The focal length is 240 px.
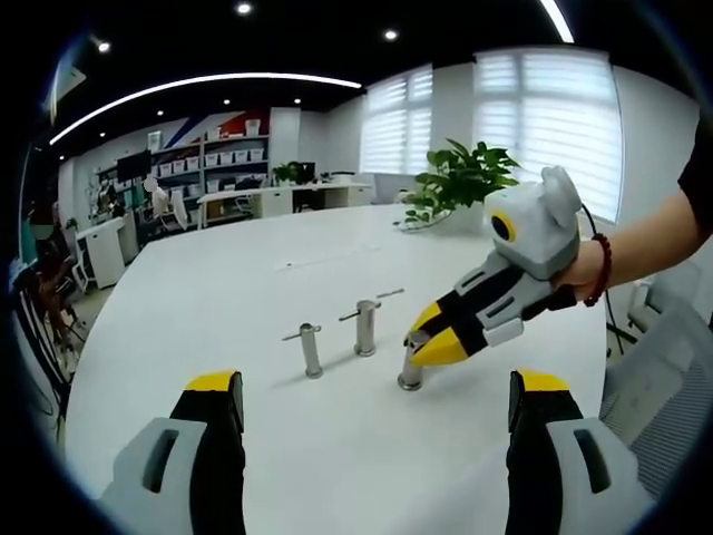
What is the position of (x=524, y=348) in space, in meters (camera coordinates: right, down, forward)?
(0.213, 0.108, 0.265)

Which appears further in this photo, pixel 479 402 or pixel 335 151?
pixel 335 151

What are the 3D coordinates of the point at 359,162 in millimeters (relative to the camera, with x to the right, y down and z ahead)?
(-229, -2191, 4438)

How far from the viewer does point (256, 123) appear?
4.104 m

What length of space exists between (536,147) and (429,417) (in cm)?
266.6

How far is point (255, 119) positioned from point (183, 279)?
216.76 inches

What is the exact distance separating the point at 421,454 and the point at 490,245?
704 millimetres

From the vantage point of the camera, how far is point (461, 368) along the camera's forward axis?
24.2 centimetres

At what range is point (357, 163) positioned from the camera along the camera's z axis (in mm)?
4498

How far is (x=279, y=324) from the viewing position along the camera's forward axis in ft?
0.996

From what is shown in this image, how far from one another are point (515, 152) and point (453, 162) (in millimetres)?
1907

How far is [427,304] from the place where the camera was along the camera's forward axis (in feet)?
1.212

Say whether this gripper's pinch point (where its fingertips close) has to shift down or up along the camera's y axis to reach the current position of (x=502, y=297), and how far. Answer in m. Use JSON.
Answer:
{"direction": "up", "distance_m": 0.036}

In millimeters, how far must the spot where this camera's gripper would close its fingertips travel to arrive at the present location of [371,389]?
118

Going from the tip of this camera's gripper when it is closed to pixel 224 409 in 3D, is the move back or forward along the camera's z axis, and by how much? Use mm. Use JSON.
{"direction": "back", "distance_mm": 51}

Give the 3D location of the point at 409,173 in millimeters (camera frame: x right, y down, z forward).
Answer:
(603, -1507, 3426)

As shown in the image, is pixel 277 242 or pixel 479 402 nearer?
pixel 479 402

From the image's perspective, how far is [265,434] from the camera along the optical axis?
0.155 m

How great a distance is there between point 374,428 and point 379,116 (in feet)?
15.047

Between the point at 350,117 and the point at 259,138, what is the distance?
2104mm

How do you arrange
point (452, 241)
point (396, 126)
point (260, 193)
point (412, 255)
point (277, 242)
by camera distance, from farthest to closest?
point (396, 126)
point (260, 193)
point (452, 241)
point (277, 242)
point (412, 255)

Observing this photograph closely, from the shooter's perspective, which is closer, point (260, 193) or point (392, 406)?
point (392, 406)

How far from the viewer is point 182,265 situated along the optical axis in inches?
18.24

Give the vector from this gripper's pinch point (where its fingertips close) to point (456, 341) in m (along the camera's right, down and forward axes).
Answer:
(0.065, -0.002, 0.058)

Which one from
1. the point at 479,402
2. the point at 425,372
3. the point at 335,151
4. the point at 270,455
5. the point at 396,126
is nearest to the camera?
the point at 270,455

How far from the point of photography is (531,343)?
272mm

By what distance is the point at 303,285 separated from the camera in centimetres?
41.3
